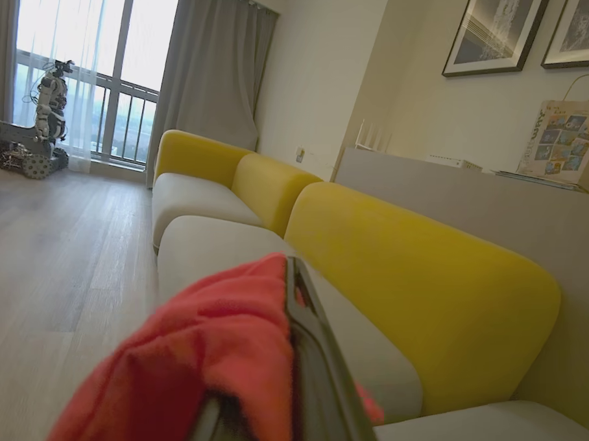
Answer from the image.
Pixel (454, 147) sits 1.68 m from the camera.
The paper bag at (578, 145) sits 1.02 m from the camera.
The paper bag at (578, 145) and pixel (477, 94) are 0.71 m apart.
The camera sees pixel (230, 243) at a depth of 1.26 m.
